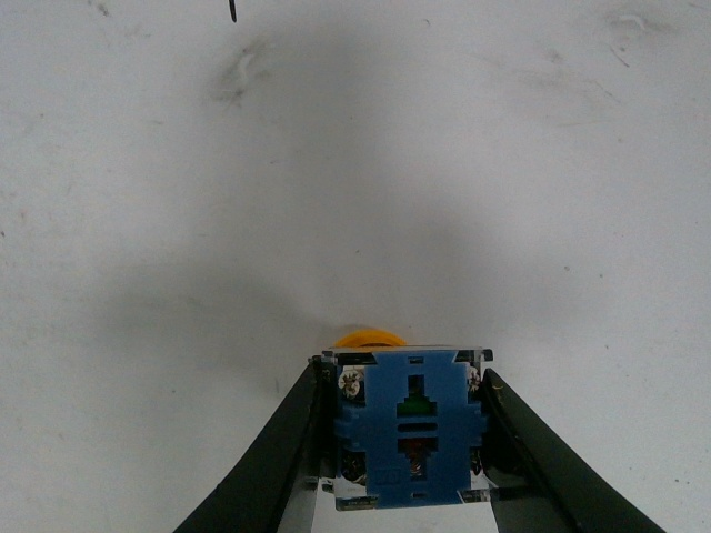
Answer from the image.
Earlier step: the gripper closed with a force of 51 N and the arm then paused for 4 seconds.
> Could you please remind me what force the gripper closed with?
The gripper closed with a force of 51 N.
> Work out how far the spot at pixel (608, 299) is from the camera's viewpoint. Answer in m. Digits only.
0.173
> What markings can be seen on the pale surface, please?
Dark smudges and small specks
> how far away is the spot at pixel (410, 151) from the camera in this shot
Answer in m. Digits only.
0.177
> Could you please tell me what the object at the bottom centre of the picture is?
It is a blocky blue part with metal screws at its sides, which looks like an electrical component.
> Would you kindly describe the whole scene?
A gripper with two dark fingers is holding a blue, blocky part with metal screws over a pale surface. Part of a rounded orange piece shows just behind it. The surface is mostly bare, with some scuffs, small specks and soft shadows.
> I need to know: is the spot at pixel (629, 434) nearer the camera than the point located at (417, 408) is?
No.
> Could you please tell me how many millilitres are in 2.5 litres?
There are 2,500 millilitres in 2.5 litres.
